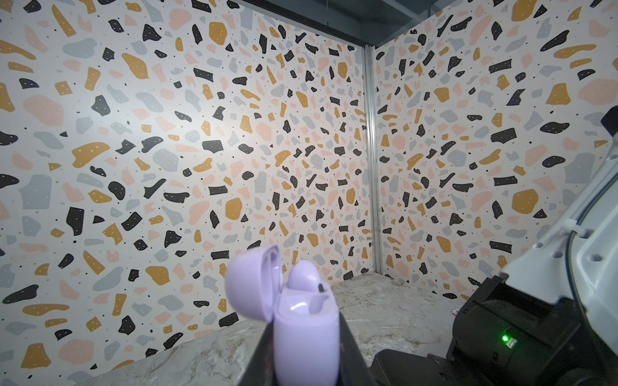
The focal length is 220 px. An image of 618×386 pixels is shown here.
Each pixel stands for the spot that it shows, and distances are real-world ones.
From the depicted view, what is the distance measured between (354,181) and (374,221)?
0.210 metres

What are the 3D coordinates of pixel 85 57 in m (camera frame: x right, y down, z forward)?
(-0.498, -0.284, 0.492)

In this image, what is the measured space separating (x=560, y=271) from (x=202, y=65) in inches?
30.76

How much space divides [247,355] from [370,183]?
0.777 metres

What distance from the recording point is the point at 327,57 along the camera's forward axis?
0.889m

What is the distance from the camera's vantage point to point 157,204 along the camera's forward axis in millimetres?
568

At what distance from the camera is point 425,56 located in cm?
82.8

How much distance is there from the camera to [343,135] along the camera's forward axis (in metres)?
0.929

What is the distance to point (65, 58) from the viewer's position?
1.552 feet

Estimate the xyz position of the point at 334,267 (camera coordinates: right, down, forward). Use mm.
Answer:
(103, 292, 896)

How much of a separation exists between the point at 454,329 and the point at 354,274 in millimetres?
799

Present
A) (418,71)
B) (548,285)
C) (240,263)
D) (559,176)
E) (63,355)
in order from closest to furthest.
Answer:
(240,263), (548,285), (63,355), (559,176), (418,71)

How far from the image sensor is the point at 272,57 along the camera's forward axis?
0.755 metres

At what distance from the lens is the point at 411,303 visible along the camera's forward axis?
0.691m

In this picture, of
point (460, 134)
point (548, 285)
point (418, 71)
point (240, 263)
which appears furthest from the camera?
point (418, 71)

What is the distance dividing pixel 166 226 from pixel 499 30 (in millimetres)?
1073

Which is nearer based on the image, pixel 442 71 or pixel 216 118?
pixel 216 118

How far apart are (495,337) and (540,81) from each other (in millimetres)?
739

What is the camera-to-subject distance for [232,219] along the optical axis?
2.215 feet

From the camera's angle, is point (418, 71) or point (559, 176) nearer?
point (559, 176)

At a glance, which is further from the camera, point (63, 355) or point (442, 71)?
point (442, 71)

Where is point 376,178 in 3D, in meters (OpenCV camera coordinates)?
(0.305, -0.058, 1.004)

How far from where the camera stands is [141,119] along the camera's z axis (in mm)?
547
